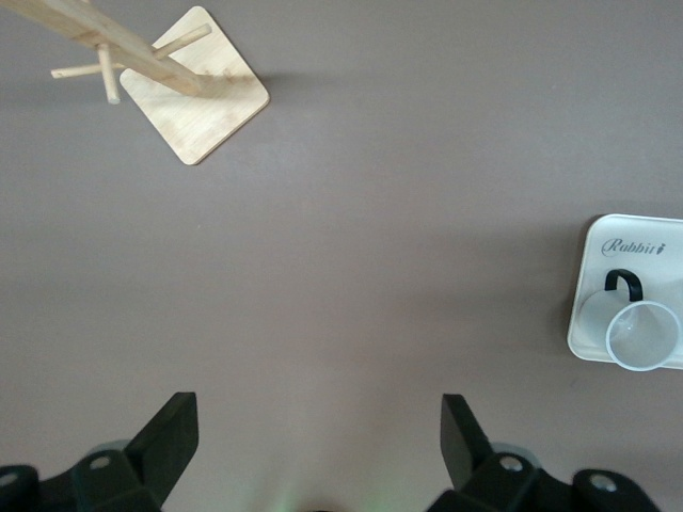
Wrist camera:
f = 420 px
### Find the distance between the tray at (640, 236) and the cup at (642, 333). (in cm) Return JSON.
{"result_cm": 13.8}

### From where this photo was taken, how far away is the point at (47, 268)? (in cm) Return JSON.
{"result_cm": 65.1}

### Tell me the distance from the camera to the cup at (642, 333). (in cm) Return JSON.
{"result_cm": 57.4}

### Is the tray at (640, 236) less than 50 cm out from the lens? Return JSON.
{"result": false}

